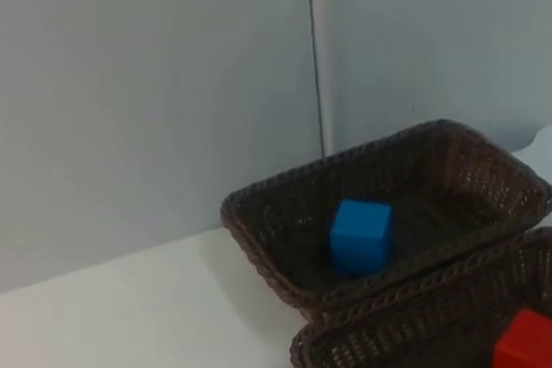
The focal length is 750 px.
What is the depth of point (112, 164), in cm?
72.1
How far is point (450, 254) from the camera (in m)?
0.661
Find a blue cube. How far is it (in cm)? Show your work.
Pixel: (360, 236)
Opposite edges: (329, 237), (391, 237)
Apparent size = 391 - 329 = 62 px
True size ≈ 5.8 cm
Distance from the camera = focal length × true size / apparent size = 750 × 5.8 / 62 = 70.2 cm
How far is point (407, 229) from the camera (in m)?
0.774
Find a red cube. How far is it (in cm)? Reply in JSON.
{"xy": [536, 356], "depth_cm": 57.5}
